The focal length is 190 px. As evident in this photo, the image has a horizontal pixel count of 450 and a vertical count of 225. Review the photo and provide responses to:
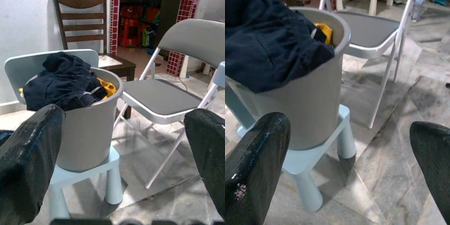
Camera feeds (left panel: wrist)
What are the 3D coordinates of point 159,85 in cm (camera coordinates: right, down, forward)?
(26.8, -15.8, 109.4)

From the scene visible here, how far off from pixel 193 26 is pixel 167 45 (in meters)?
0.163

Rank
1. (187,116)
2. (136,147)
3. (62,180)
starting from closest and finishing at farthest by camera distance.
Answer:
(187,116)
(62,180)
(136,147)

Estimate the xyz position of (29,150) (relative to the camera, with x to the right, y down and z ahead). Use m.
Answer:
(-0.028, 0.013, 0.062)

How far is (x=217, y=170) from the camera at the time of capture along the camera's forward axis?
0.075m

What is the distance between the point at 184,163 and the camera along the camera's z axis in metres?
1.150

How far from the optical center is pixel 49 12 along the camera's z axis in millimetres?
1324

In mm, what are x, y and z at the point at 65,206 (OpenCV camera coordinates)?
(-196, 396, 795)

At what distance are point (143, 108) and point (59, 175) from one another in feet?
1.458

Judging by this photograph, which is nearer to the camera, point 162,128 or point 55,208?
point 55,208

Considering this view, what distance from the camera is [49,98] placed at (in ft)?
1.600

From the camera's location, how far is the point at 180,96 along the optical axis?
3.242 feet

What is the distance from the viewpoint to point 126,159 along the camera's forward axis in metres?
1.159

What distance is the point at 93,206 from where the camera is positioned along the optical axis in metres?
0.907

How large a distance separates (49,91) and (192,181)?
0.920 metres

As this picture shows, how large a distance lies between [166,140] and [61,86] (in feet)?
3.204

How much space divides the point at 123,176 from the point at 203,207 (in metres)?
0.415

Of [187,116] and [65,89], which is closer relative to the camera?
[187,116]

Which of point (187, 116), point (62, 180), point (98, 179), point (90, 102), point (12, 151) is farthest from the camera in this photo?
point (98, 179)

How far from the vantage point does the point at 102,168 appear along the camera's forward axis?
29.98 inches

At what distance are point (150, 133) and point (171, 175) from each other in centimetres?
37.5

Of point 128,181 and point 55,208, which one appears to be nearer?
point 55,208

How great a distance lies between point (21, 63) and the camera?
70.0cm
